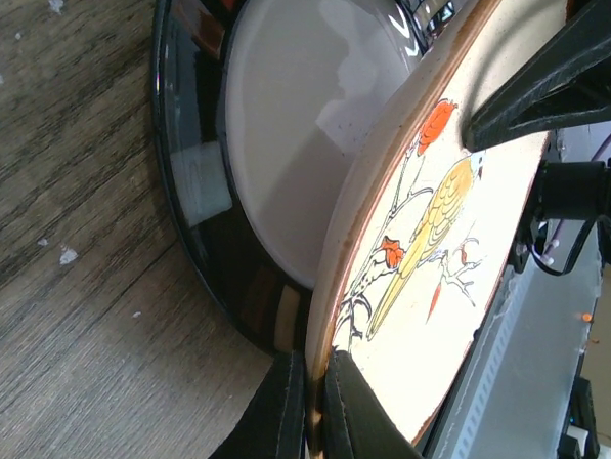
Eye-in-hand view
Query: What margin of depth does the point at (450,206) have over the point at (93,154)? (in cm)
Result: 3.5 cm
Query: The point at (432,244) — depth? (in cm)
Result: 16.1 cm
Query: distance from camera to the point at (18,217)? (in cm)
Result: 11.4 cm
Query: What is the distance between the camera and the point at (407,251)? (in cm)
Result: 14.5 cm
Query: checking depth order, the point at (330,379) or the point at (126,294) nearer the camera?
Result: The point at (330,379)
